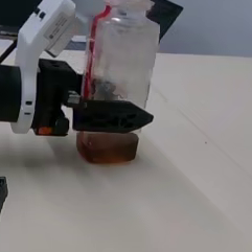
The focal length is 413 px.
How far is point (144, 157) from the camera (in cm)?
44.4
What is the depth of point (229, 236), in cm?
34.6
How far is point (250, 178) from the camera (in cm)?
44.0
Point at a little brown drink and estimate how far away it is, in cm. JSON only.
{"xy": [107, 145], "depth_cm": 41.1}
